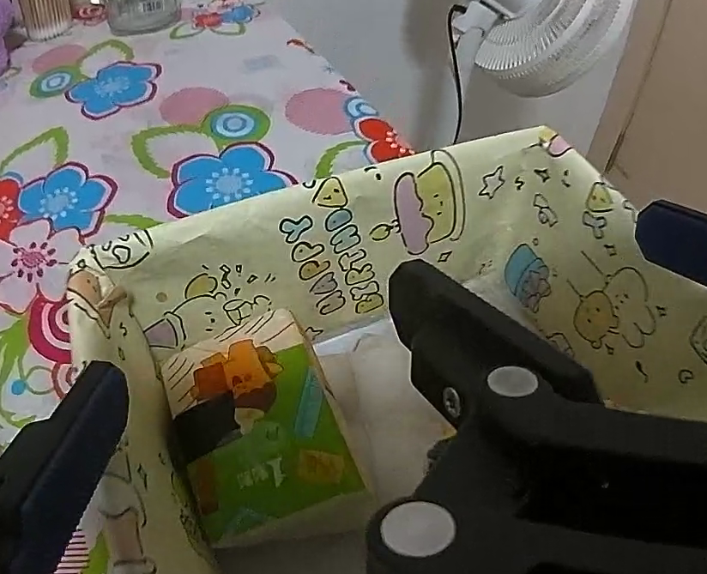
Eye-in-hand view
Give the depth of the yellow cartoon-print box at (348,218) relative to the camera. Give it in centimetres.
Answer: The yellow cartoon-print box at (348,218) appears at a camera distance of 18.3 centimetres.
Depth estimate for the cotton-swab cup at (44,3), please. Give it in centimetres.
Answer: The cotton-swab cup at (44,3) has a depth from the camera of 41.1 centimetres.
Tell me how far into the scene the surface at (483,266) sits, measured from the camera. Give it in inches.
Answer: The distance from the camera to the surface at (483,266) is 9.6 inches.
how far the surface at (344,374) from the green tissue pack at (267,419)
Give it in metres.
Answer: The surface at (344,374) and the green tissue pack at (267,419) sit about 0.049 metres from each other.
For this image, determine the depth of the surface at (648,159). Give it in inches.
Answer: Measured from the camera, the surface at (648,159) is 41.7 inches away.
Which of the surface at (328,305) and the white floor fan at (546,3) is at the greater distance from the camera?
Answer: Between the surface at (328,305) and the white floor fan at (546,3), the more distant from the lens is the white floor fan at (546,3).
